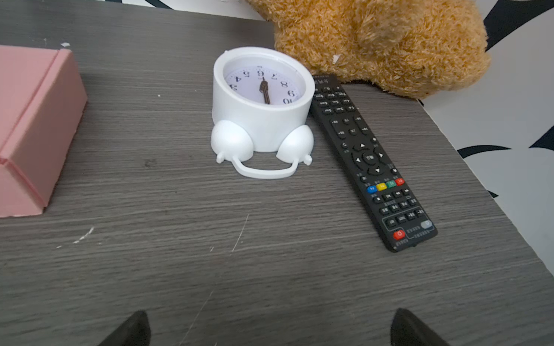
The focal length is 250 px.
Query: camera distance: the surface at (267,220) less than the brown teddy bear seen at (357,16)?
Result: yes
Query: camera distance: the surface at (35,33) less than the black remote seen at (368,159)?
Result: no
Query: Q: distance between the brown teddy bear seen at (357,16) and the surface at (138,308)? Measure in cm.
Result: Just about 27.1 centimetres.
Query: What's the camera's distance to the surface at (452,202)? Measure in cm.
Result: 23.2 centimetres.
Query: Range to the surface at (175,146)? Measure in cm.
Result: Somewhere near 21.0 centimetres.
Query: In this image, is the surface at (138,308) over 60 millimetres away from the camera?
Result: yes
